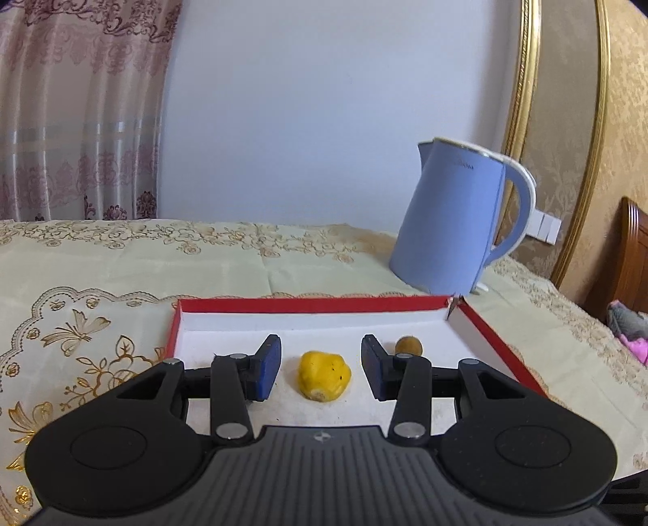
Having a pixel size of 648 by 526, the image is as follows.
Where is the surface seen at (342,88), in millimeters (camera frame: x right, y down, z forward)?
(67, -597, 872)

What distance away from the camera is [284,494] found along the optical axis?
0.141ft

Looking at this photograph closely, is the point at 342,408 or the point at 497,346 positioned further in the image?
the point at 497,346

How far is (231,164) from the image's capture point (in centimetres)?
104.2

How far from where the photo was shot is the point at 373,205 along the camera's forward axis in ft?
3.389

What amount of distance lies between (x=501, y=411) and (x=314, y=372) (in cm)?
17.6

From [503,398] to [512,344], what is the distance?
0.347 meters

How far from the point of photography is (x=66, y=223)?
1.314ft

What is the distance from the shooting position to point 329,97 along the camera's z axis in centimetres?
89.5

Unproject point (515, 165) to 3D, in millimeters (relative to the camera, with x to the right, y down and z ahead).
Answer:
(288, -154, 363)

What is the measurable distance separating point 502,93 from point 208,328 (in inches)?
41.58

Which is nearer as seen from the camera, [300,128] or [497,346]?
[497,346]

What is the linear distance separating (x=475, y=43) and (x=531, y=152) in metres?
0.415

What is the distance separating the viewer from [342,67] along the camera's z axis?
839mm

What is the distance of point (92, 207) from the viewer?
33.40 inches

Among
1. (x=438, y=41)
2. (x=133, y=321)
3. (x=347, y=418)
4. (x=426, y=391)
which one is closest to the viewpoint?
(x=426, y=391)

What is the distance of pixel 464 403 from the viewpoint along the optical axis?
0.245 feet
